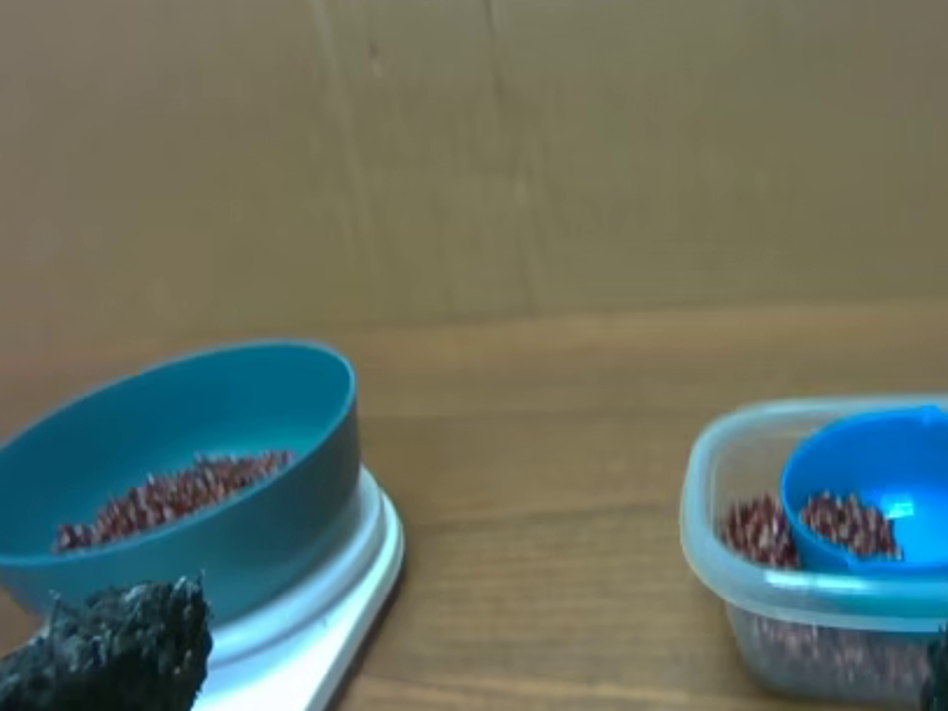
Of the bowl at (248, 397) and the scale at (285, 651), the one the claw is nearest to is the scale.
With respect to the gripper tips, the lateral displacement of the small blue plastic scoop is 14.4 cm right.
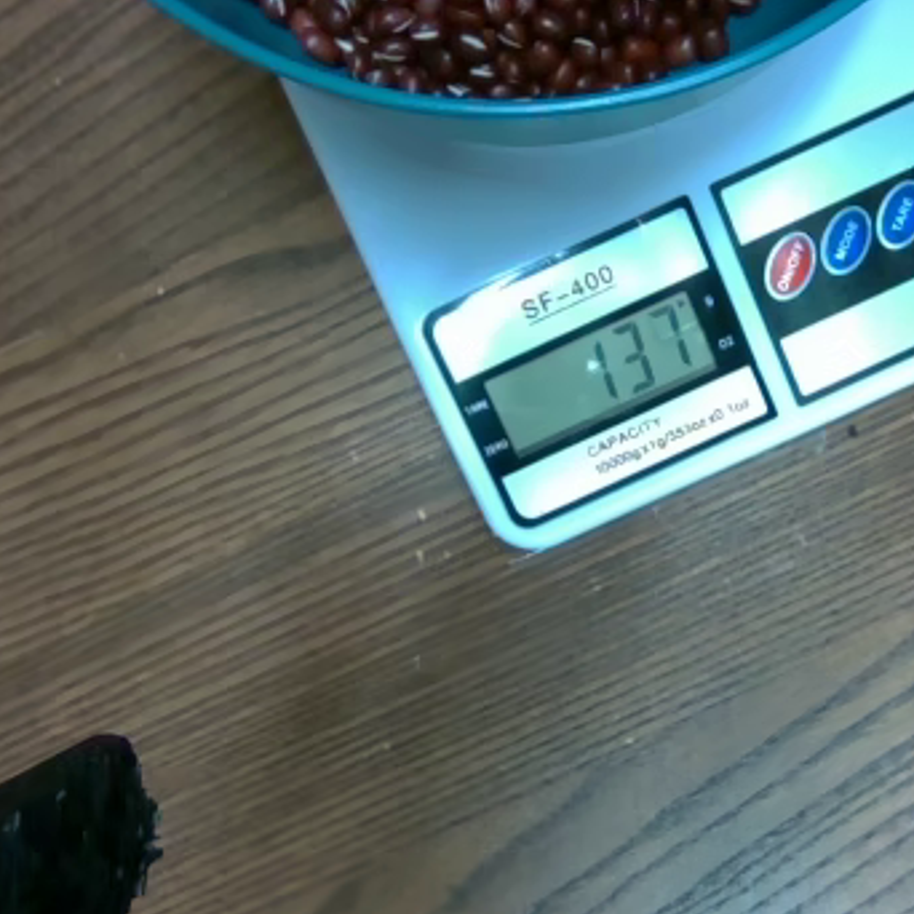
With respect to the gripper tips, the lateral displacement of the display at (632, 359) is 1.4 cm right.
